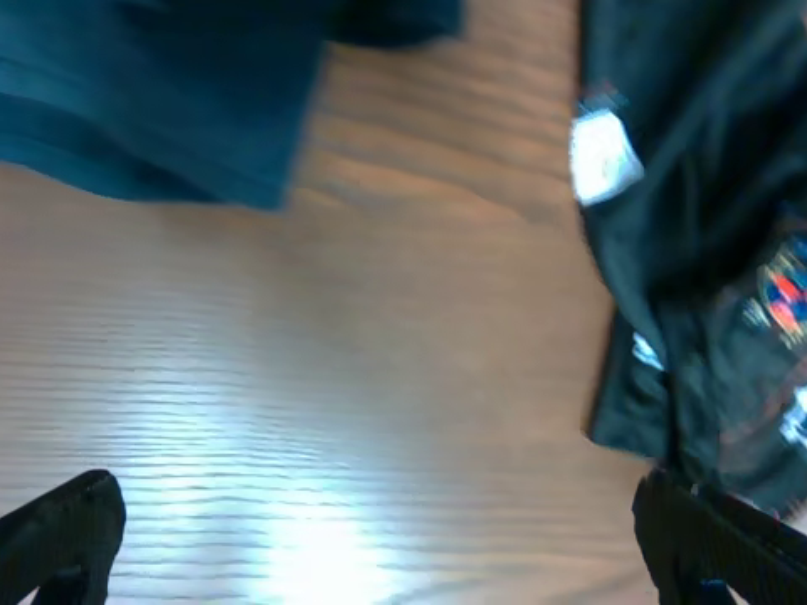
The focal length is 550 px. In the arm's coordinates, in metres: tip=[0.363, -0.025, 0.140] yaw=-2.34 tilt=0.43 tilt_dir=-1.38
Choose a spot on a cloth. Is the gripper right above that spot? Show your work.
Cloth: at (135, 94)
Where the gripper would land: (291, 344)
Offset right in the image: about -0.055 m
Offset up in the image: about 0.094 m
Image right, in the arm's axes = (cos(yaw), sin(yaw)) = (cos(-2.34), sin(-2.34)) = (-0.696, -0.718)
Image up, in the arm's axes = (-sin(yaw), cos(yaw)) = (0.718, -0.696)
Move = offset right * image right + offset up * image up = -0.055 * (-0.696, -0.718) + 0.094 * (0.718, -0.696) = (0.106, -0.026) m
Target = tip + move = (0.363, -0.025) + (0.106, -0.026) = (0.469, -0.051) m
Distance to move = sqrt(0.106^2 + (-0.026)^2) = 0.109 m
Lined up (within 0.02 m)? 0.109 >= 0.02, so no
